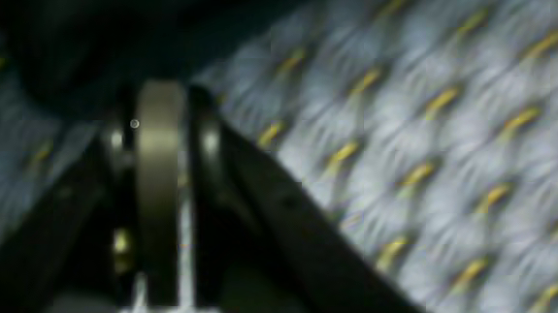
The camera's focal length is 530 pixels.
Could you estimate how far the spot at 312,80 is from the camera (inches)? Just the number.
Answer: 7.9
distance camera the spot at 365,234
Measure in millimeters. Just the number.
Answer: 201
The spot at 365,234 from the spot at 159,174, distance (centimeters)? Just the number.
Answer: 12.4
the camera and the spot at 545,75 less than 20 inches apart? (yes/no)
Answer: yes
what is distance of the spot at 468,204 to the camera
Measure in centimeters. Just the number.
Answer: 20.6
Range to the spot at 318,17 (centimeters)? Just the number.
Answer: 20.0
